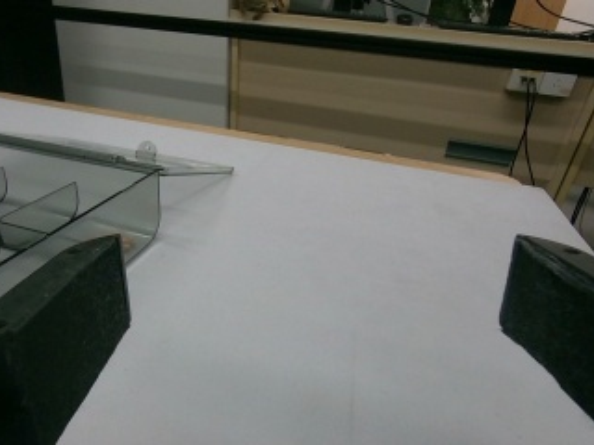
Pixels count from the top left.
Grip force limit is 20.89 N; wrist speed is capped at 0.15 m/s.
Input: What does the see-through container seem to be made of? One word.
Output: Plastic
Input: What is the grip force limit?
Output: 20.89 N
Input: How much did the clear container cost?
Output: The photo can't show what the container cost.
Input: Distance from the box at [26, 214] to the point at [368, 30] in inches?
Output: 43.8 inches
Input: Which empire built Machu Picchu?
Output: The Inca Empire
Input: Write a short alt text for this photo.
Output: A view between two dark gripper fingers of a white tabletop with a clear divided container at the left.
